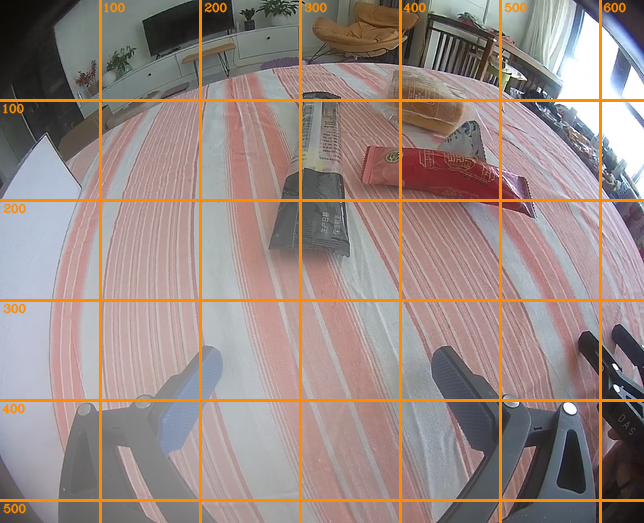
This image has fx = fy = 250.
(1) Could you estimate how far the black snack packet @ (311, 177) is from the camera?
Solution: 14.6 centimeters
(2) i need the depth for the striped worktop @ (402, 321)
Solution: 12.2 centimeters
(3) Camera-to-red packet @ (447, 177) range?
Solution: 14.0 centimeters
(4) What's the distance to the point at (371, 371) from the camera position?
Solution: 11.1 centimeters
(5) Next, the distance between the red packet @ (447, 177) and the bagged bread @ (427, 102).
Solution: 9.0 centimeters
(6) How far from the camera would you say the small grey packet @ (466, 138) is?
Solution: 14.2 centimeters
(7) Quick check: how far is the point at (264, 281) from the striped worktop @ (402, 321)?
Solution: 7.6 centimeters
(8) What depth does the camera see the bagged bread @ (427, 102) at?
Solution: 16.4 centimeters
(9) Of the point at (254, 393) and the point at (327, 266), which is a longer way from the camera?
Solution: the point at (327, 266)
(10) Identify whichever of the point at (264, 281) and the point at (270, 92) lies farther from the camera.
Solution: the point at (270, 92)
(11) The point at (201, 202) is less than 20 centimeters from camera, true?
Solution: yes
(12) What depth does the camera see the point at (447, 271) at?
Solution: 13.6 centimeters
